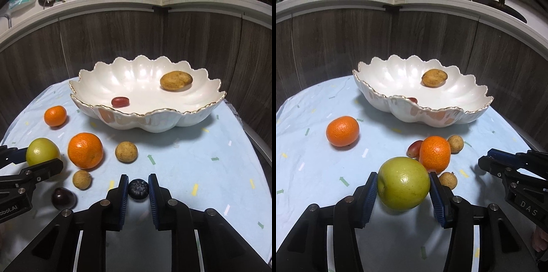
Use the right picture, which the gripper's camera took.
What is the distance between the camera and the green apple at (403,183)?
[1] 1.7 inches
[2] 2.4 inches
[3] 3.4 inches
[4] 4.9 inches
[3]
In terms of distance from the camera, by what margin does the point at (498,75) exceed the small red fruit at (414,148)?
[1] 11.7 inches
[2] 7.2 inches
[2]
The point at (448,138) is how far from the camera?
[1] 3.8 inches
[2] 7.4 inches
[2]
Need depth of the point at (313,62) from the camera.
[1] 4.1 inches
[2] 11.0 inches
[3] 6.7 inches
[2]
